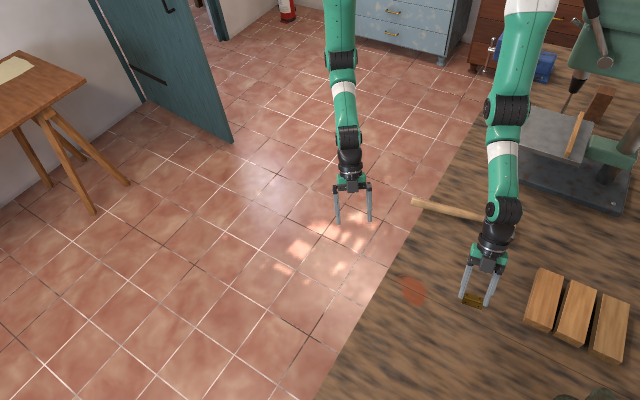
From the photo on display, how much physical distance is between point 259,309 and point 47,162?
1.932 metres

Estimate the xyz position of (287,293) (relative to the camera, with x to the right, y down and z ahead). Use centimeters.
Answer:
(-17.0, 48.9, 204.9)

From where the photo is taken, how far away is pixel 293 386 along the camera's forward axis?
1763mm

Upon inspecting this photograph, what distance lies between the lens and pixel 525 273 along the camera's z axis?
107.5 centimetres

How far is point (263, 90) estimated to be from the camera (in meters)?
3.189

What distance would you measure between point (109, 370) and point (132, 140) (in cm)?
168.5

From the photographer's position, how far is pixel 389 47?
11.303 ft

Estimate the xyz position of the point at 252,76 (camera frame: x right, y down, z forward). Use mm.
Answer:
(-573, -1048, 3327)

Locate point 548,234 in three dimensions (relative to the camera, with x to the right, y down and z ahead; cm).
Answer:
(66.8, 10.1, 114.6)

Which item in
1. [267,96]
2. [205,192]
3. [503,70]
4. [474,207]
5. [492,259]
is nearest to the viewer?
[503,70]

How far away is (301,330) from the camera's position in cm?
192.1

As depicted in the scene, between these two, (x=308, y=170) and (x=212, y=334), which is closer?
(x=212, y=334)

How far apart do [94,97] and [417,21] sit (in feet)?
8.099

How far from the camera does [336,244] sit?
2214 millimetres

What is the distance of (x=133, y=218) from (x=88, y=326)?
68.7 centimetres

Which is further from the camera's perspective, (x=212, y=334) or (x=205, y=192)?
(x=205, y=192)

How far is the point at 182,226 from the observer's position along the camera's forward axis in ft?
7.806

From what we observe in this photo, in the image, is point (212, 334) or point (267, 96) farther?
point (267, 96)

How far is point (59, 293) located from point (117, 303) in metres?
0.360

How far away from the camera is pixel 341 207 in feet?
7.798

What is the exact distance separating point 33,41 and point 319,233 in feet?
6.871

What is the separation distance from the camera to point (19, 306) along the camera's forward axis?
6.964ft

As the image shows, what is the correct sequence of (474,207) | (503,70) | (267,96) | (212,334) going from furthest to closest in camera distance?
(267,96) > (212,334) > (474,207) > (503,70)
